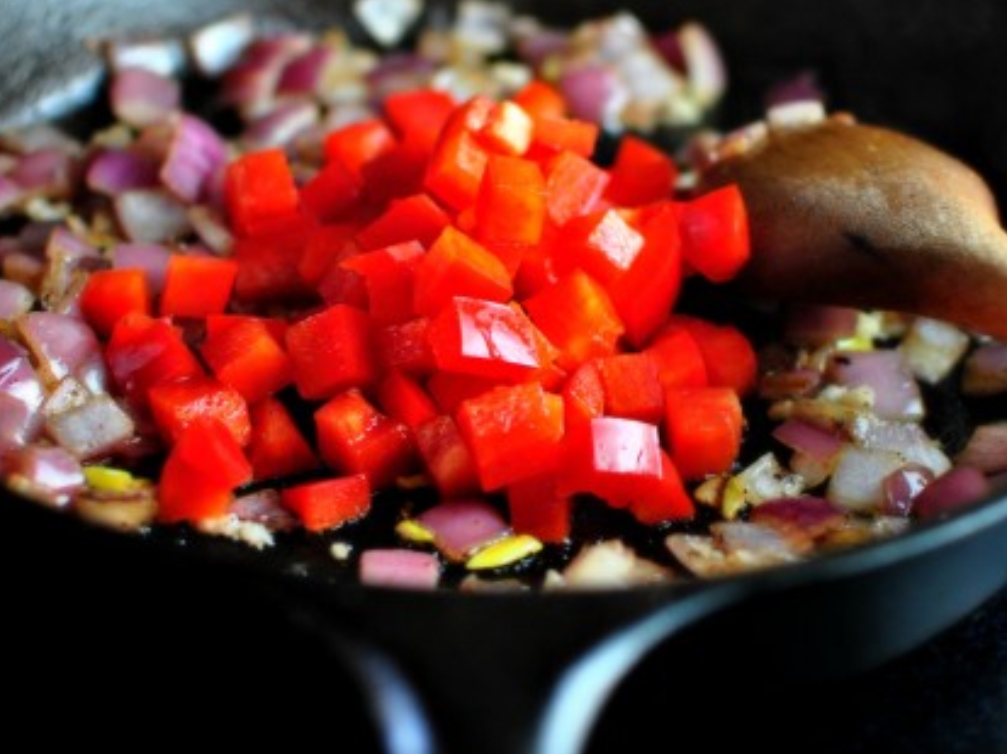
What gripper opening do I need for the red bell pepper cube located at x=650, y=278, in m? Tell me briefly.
About 0.015 metres, judging by the image.
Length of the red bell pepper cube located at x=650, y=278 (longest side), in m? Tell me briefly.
I'd put the red bell pepper cube located at x=650, y=278 at 0.028 metres.
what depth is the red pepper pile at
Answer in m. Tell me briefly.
That's 0.444 metres.
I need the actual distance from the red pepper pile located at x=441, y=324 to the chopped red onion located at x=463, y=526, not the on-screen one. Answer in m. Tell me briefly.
It comes to 0.038 metres.
